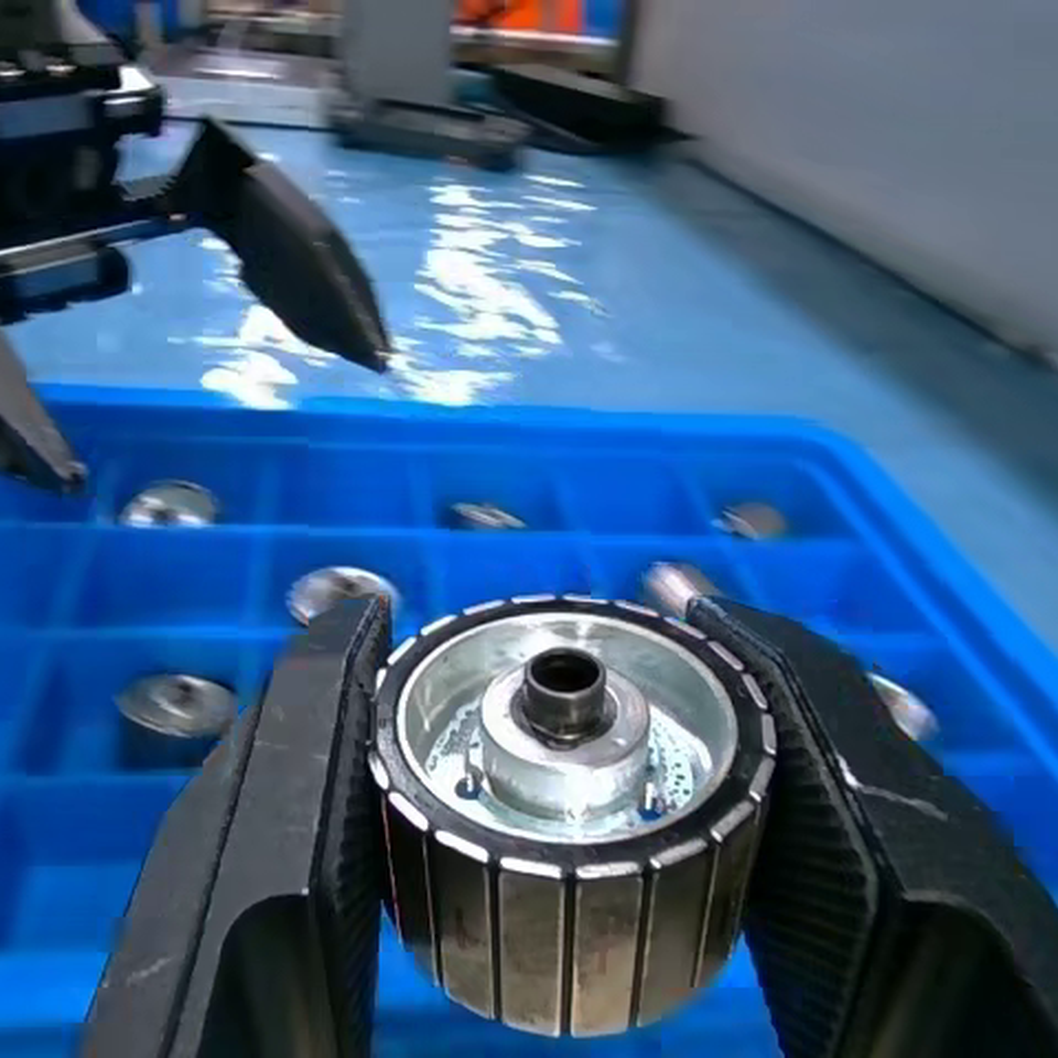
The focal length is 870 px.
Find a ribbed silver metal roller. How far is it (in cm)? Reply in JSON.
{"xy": [574, 750], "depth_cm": 7.0}
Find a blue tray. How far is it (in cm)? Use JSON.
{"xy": [16, 805], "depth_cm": 19.5}
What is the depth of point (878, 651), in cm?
26.4
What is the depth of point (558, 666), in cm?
7.6
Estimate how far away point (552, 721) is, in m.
0.071
